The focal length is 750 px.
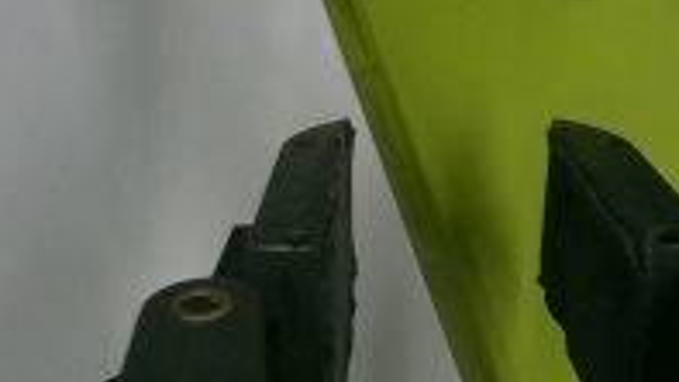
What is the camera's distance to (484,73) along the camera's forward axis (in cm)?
12.4

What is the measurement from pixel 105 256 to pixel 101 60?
0.046m

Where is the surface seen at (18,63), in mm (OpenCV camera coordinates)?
(-72, -29, 171)

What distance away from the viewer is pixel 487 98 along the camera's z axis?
0.124 meters

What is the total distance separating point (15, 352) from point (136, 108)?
0.059 meters

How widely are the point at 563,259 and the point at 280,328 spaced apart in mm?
36

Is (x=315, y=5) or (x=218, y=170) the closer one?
(x=218, y=170)

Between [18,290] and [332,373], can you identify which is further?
[18,290]

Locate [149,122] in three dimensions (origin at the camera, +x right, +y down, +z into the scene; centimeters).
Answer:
(-4.5, -1.7, 18.1)

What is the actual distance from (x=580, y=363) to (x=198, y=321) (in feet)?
0.150

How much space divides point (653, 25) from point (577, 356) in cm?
7.5

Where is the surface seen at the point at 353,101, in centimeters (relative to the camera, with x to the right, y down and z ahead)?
(0.4, -2.5, 20.6)

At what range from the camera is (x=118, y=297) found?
17.1 cm

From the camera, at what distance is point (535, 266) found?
0.121 metres

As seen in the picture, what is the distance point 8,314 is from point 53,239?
0.058ft

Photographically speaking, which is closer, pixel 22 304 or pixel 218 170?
pixel 22 304

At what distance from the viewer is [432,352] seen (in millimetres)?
201

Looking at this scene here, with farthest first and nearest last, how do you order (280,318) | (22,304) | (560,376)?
1. (22,304)
2. (560,376)
3. (280,318)

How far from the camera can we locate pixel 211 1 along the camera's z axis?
194 millimetres

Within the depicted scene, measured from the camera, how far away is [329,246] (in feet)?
0.254

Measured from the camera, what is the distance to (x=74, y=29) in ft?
0.585

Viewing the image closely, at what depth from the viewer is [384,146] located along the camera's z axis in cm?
10.5

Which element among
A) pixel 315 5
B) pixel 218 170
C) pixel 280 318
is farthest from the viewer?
pixel 315 5
